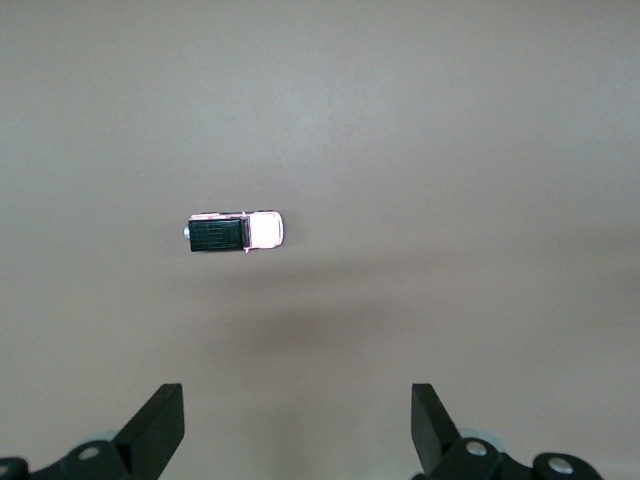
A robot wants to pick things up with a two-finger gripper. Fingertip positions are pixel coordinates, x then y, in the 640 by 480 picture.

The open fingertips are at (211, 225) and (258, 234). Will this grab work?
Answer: No

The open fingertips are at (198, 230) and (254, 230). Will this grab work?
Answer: No

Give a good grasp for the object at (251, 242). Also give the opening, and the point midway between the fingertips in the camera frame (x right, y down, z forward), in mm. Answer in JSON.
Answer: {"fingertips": [[234, 205], [236, 253]], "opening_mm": 68, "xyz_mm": [-123, -20, 546]}

